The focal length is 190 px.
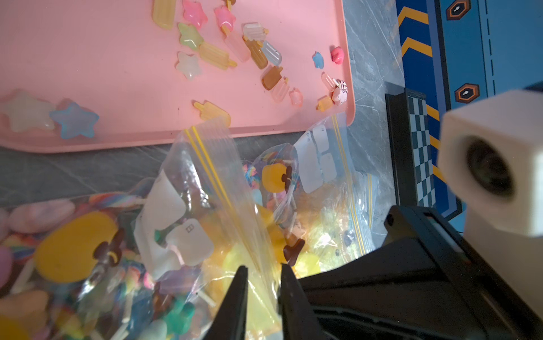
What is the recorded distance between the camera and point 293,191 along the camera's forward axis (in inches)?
7.27

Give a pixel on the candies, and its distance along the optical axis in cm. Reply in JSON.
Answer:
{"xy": [73, 247], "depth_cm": 8.4}

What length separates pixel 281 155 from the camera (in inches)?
7.43

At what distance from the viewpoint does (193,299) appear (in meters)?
0.12

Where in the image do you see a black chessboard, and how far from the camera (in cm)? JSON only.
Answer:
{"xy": [420, 147], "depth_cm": 43.9}

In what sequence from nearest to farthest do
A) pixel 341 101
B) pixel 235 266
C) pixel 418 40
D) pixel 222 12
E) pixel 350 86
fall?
pixel 235 266 → pixel 222 12 → pixel 341 101 → pixel 350 86 → pixel 418 40

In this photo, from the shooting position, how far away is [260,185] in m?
0.17

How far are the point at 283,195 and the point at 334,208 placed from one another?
76mm

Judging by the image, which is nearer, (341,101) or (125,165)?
(125,165)

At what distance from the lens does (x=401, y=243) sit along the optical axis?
4.15 inches

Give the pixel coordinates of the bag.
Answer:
[206, 176]

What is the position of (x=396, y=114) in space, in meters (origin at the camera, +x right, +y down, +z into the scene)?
(0.285, -0.108, 0.414)

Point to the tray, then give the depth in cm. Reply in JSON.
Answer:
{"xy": [88, 59], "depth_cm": 12.4}

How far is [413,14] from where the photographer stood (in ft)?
1.76

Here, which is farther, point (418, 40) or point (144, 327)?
point (418, 40)

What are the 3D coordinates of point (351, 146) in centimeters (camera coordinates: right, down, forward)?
(14.8, -3.3, 32.7)

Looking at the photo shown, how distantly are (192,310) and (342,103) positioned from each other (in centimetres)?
31.0

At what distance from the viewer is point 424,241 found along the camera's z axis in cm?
10.4

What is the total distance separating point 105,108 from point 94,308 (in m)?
0.11

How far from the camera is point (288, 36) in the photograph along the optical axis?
9.43 inches

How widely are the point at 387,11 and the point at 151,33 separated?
21.99 inches
